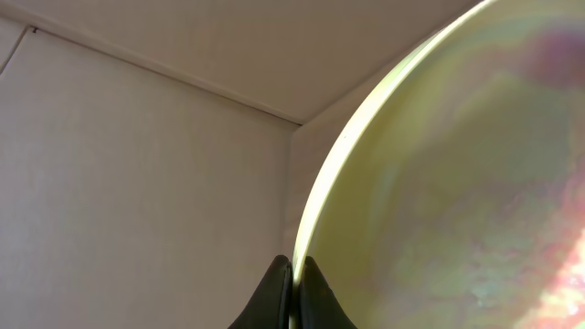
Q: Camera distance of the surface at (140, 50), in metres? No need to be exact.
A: ~0.66 m
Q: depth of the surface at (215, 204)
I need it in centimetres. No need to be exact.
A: ~70 cm
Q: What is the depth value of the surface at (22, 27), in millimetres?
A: ~621 mm
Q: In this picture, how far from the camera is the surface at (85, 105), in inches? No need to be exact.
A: ~25 in
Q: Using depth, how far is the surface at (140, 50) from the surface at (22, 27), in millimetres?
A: ~235 mm
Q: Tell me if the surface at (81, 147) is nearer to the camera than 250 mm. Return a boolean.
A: false
